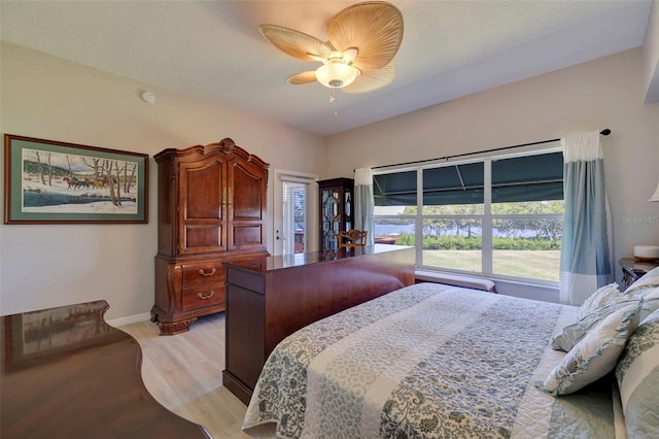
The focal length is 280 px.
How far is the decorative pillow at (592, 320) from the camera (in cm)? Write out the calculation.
Edges: (553, 349), (637, 299)
Physical size ≈ 43.8 cm
Size in pixels = sqrt((637 - 553)^2 + (349 - 299)^2) = 98 px
Distance from the camera = focal length * physical size / size in pixels = 280 * 43.8 / 98 = 125.1 cm
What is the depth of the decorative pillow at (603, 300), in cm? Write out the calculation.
Edges: (578, 315), (623, 294)
Physical size ≈ 26.6 cm
Size in pixels = sqrt((623 - 578)^2 + (315 - 294)^2) = 50 px
Distance from the camera = focal length * physical size / size in pixels = 280 * 26.6 / 50 = 149.0 cm
